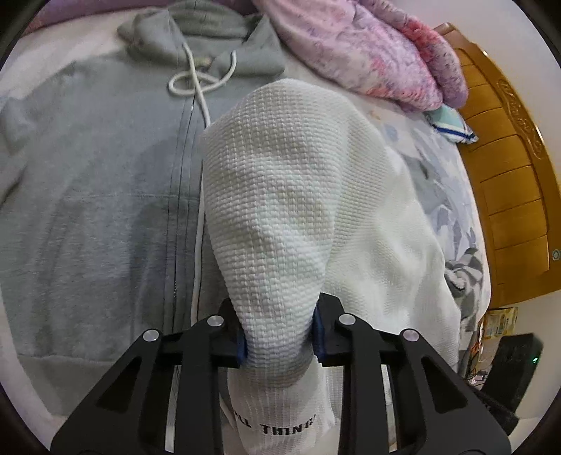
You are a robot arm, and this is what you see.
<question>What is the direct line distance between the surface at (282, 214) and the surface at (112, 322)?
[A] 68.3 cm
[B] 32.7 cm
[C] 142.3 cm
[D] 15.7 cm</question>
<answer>[D]</answer>
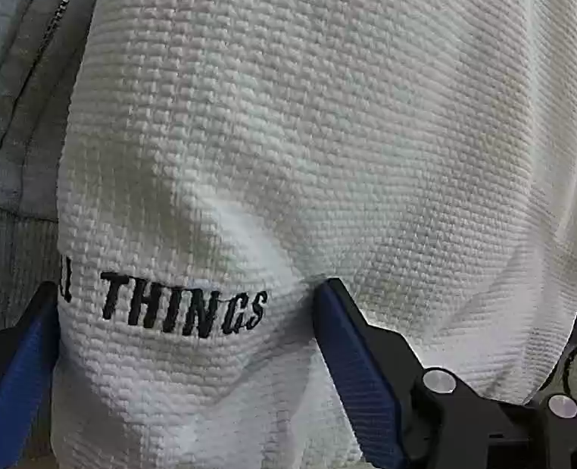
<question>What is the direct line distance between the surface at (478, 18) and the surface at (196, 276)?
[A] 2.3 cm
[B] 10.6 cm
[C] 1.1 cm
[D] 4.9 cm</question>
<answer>[B]</answer>
